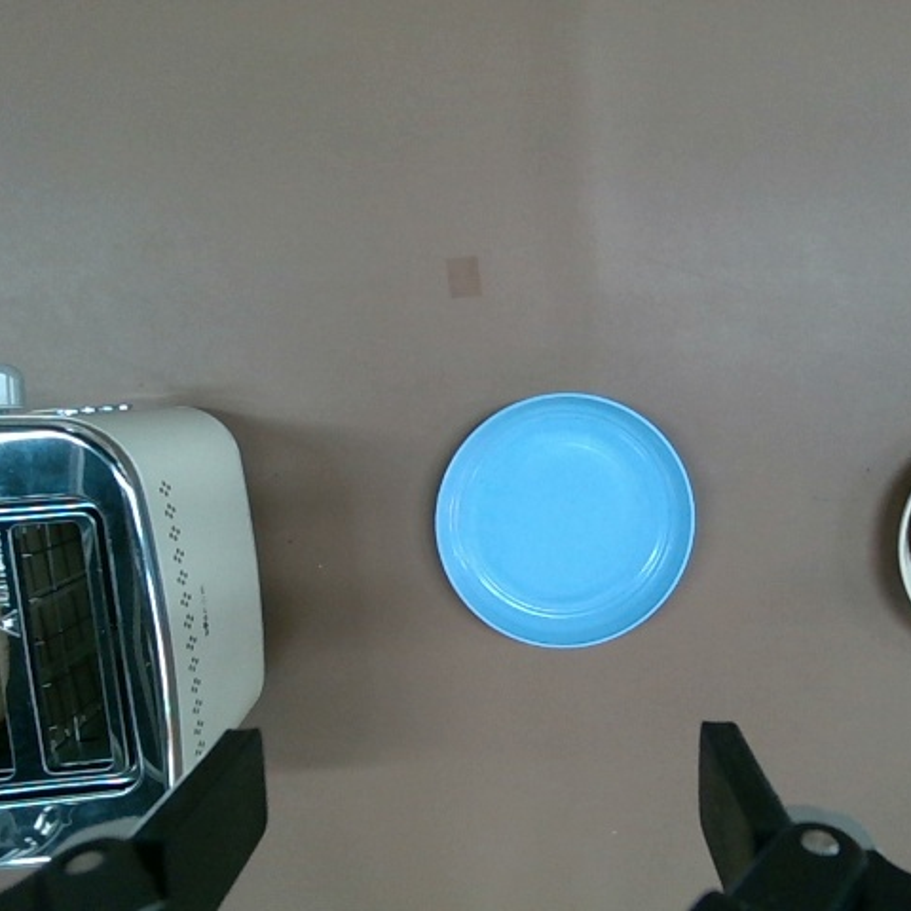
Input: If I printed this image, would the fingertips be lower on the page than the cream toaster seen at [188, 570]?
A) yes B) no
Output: A
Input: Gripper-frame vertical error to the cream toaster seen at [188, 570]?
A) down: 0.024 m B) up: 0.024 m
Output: A
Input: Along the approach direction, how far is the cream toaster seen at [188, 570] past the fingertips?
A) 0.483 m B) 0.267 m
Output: B
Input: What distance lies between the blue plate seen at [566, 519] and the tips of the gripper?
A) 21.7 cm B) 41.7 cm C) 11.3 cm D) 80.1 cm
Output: B
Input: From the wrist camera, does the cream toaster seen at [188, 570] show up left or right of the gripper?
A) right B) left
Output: B
